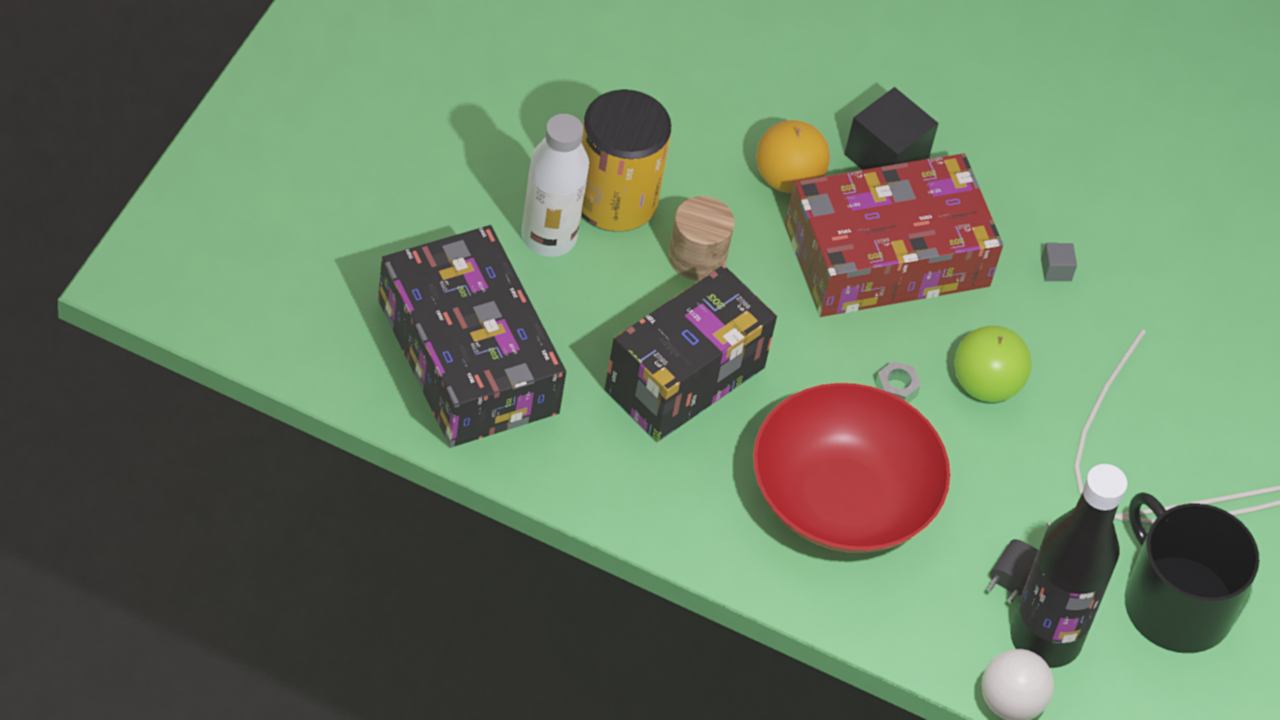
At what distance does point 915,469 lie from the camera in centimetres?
304.1

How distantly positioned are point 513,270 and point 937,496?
1.295 feet

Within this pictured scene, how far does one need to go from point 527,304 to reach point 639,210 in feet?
0.54

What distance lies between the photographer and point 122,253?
3099 mm

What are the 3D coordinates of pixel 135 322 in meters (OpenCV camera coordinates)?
(-0.417, -0.031, 3.061)

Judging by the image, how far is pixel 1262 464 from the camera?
10.179 ft

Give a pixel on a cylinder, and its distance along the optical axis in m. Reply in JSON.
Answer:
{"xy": [700, 237], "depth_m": 3.106}

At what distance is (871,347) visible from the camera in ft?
10.26

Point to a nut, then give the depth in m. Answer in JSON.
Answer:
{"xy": [901, 375], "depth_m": 3.104}

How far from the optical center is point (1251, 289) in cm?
320.7

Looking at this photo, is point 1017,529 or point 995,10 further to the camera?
point 995,10

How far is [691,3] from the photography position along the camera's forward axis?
10.900 feet

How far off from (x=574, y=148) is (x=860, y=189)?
0.26 metres

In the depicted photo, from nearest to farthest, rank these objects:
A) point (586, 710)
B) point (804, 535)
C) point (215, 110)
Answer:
point (804, 535), point (215, 110), point (586, 710)

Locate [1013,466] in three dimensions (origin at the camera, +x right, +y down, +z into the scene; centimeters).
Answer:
(31.0, 8.8, 307.4)

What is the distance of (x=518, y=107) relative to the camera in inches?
127.30

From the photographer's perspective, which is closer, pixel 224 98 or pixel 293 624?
pixel 224 98

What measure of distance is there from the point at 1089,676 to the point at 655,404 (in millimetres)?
412

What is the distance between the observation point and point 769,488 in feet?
9.87
